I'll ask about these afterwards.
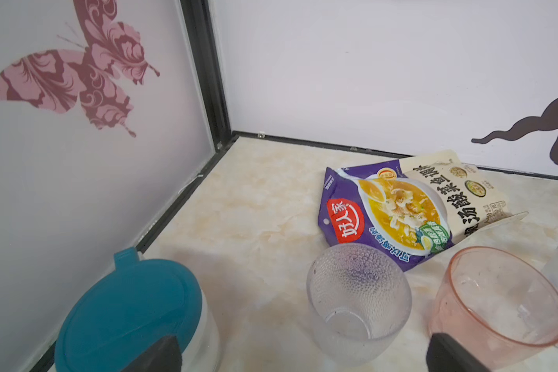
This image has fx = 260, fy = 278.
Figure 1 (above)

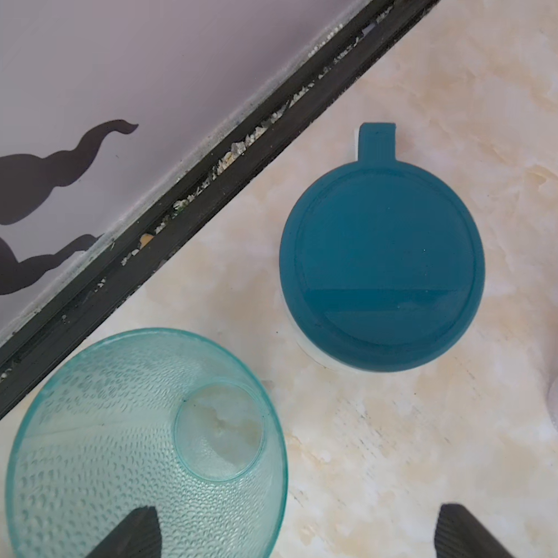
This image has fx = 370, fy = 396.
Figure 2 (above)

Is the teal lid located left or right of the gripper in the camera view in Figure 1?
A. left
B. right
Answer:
A.
